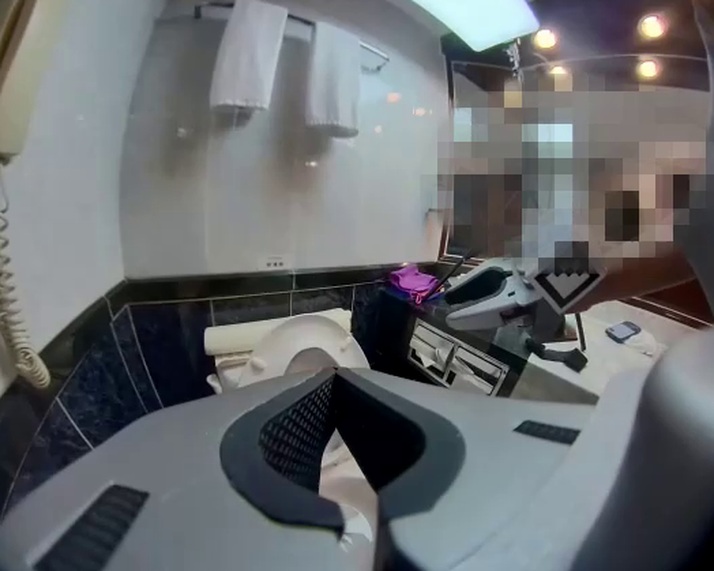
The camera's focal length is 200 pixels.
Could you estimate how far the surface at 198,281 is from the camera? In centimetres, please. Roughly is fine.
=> 44
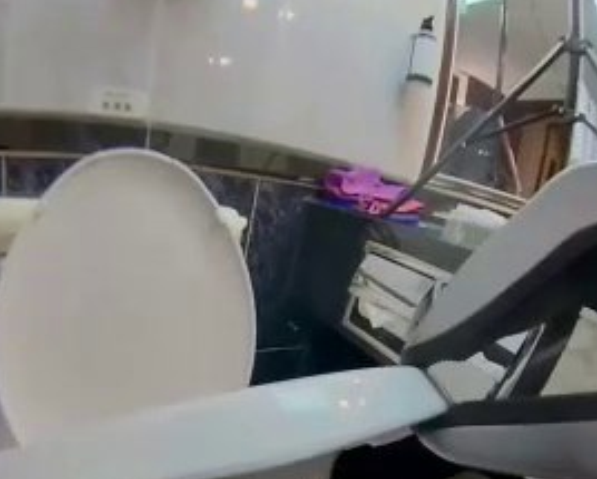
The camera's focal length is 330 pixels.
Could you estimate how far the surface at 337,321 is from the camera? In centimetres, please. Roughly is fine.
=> 66
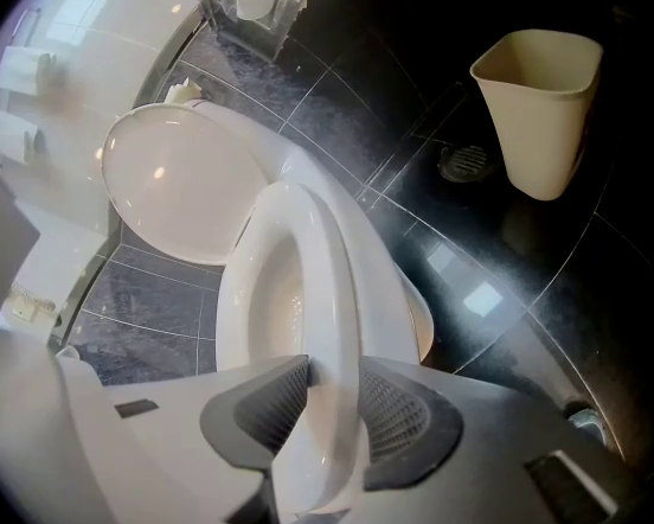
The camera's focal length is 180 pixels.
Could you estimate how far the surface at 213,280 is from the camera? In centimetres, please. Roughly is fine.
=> 74
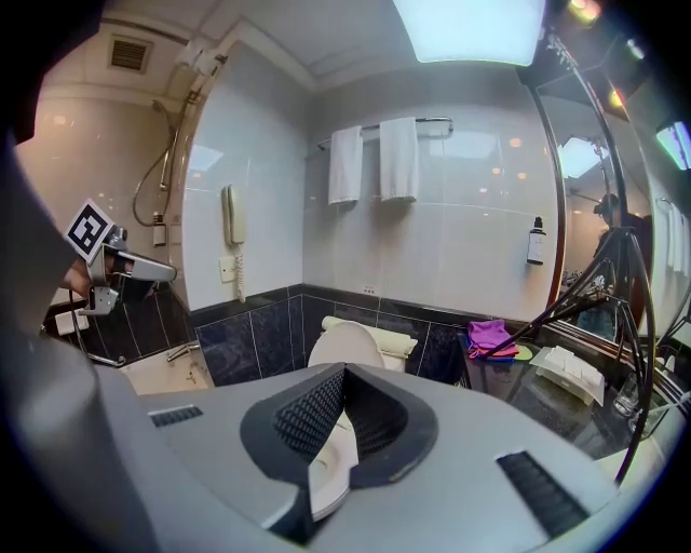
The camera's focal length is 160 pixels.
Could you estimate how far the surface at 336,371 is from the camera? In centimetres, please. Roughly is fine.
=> 10
